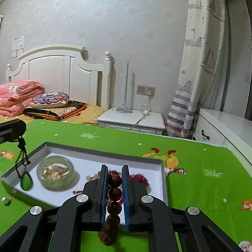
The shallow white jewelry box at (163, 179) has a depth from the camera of 26.1 centimeters.
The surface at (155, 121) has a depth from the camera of 121.7 centimeters.
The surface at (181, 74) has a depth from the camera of 108.2 centimeters.
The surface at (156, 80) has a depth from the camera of 138.2 centimeters.
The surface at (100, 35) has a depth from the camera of 131.5 centimeters.
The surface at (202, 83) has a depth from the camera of 80.3 centimeters.
